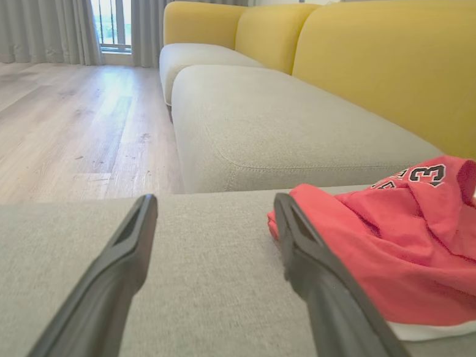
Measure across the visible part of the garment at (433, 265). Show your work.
True size ≈ 13.0 cm
Edges: (414, 166), (446, 326)
Size in pixels = sqrt((446 - 414)^2 + (326 - 166)^2) = 163 px
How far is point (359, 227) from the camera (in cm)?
23.5
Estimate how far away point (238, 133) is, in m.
0.64
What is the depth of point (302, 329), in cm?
20.2
